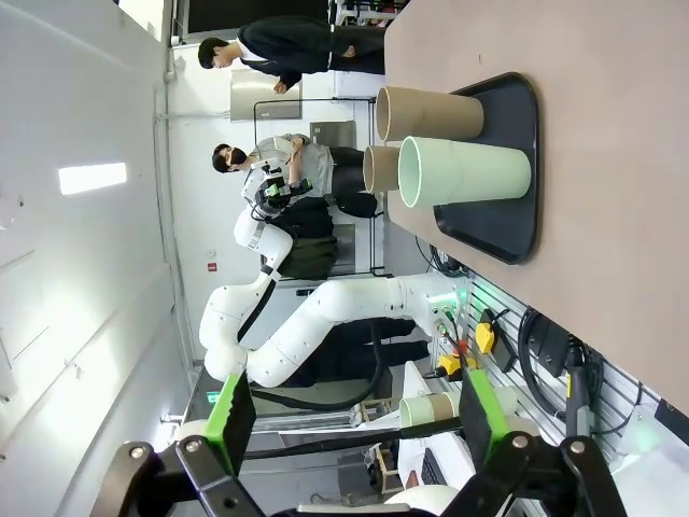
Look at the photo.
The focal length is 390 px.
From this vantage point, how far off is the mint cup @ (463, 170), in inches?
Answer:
Along the camera's viewing axis, the mint cup @ (463, 170) is 17.1 inches out.
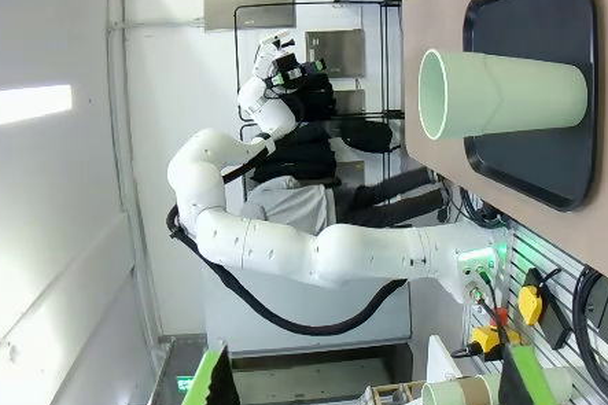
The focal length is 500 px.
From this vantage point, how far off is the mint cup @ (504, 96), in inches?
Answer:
Along the camera's viewing axis, the mint cup @ (504, 96) is 17.2 inches out.
